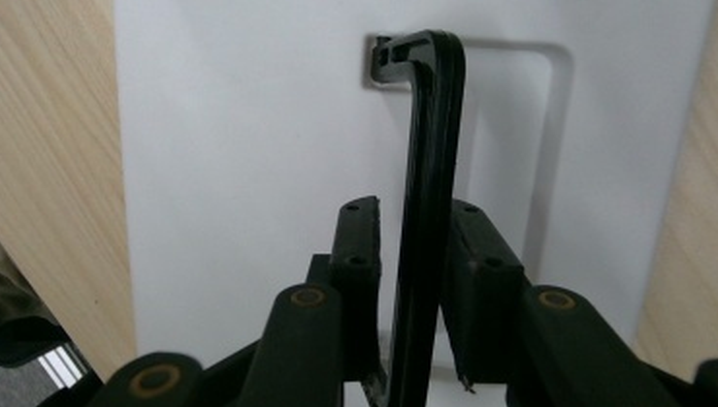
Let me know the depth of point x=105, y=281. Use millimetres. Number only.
187

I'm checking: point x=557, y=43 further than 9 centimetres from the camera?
Yes.

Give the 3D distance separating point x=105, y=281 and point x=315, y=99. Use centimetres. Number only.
12.5

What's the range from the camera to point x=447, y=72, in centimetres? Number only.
7.7

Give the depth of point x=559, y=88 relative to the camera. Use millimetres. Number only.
141

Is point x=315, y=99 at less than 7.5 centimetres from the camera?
No.

